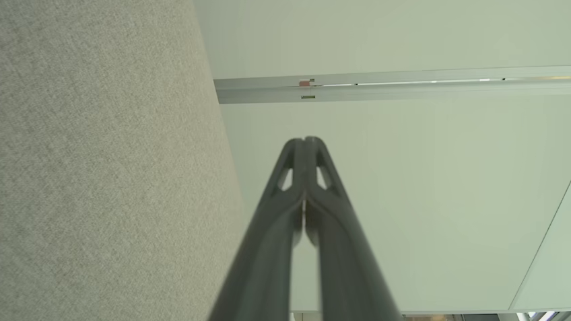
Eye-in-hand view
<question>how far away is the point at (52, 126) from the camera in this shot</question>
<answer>Somewhere near 180 mm.</answer>
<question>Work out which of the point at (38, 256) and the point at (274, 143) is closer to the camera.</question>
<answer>The point at (38, 256) is in front.</answer>
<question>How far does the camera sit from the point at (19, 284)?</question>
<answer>Maybe 169 mm.</answer>
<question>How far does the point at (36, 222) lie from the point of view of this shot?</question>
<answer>The camera is 175 mm from the point at (36, 222).</answer>
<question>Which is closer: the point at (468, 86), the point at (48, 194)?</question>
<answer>I'd say the point at (48, 194).</answer>
